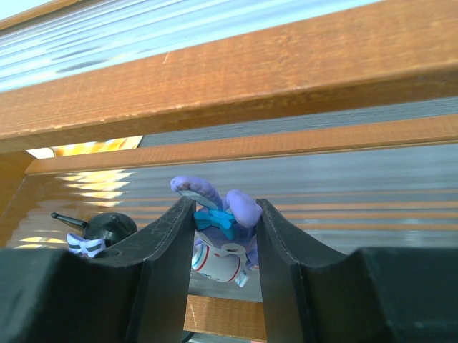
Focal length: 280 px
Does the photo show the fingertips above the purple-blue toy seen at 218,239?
yes
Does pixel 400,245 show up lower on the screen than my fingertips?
yes
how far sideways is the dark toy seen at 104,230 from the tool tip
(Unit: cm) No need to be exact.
7 cm to the left
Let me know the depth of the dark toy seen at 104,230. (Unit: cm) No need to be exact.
about 17 cm
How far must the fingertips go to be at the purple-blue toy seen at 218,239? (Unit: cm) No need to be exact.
about 2 cm
